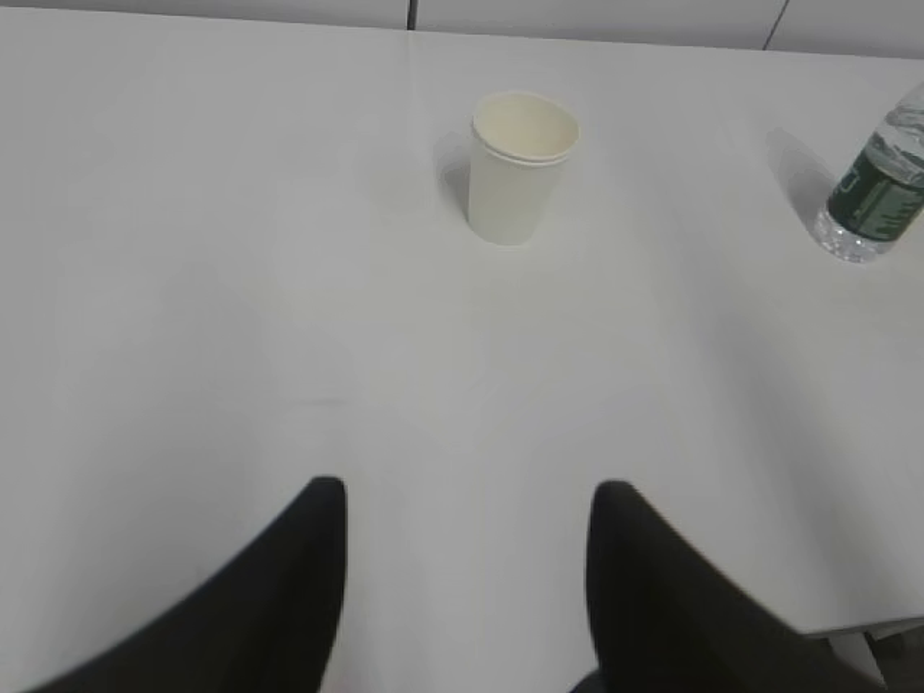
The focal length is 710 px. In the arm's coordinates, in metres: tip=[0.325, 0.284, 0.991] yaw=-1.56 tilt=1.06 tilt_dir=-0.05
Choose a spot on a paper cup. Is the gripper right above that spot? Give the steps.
Paper cup: pixel (527, 136)
Spot straight below the gripper: below the image
Gap right in the image: about 0.057 m
Gap up in the image: about 0.353 m
Image right, in the arm's axes = (cos(yaw), sin(yaw)) = (cos(-1.56), sin(-1.56)) = (0.011, -1.000)
Image up, in the arm's axes = (-sin(yaw), cos(yaw)) = (1.000, 0.011)
Move = gap right * image right + gap up * image up = 0.057 * (0.011, -1.000) + 0.353 * (1.000, 0.011) = (0.354, -0.053) m
New position = tip + move = (0.325, 0.284) + (0.354, -0.053) = (0.679, 0.231) m
Distance to move = sqrt(0.354^2 + (-0.053)^2) = 0.358 m
Lined up (within 0.02 m)? 0.358 >= 0.02, so no
